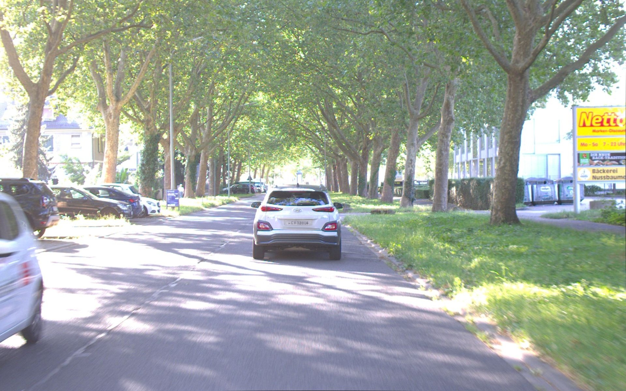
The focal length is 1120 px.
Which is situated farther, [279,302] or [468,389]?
[279,302]

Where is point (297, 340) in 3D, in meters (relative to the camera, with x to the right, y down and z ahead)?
(-0.14, 1.45, 10.97)

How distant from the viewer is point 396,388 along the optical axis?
334 inches

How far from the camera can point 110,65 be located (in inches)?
2085

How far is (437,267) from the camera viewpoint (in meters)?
19.1

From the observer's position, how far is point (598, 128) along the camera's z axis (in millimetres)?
48059

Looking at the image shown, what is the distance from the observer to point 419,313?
13.5 metres

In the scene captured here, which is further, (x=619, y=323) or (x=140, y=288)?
(x=140, y=288)

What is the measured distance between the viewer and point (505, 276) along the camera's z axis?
16768mm

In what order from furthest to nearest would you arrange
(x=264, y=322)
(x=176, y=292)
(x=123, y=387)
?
(x=176, y=292)
(x=264, y=322)
(x=123, y=387)

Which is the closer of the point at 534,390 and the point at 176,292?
the point at 534,390

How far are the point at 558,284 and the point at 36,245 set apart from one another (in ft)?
26.5

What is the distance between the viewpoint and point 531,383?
348 inches

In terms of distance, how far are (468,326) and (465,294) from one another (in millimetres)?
2548

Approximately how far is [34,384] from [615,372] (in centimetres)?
439

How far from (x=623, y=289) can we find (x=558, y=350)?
4335mm

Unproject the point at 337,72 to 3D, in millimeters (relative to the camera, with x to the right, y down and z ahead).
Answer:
(1875, -8258, 78176)

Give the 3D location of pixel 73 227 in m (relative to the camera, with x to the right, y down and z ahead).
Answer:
(-6.92, 1.04, 32.52)

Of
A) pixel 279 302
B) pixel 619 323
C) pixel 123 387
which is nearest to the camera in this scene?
pixel 123 387

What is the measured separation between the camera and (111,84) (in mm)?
54452

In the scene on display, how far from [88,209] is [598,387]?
36108 mm

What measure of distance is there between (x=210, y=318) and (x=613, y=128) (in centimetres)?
3829

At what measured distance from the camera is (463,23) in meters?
38.9
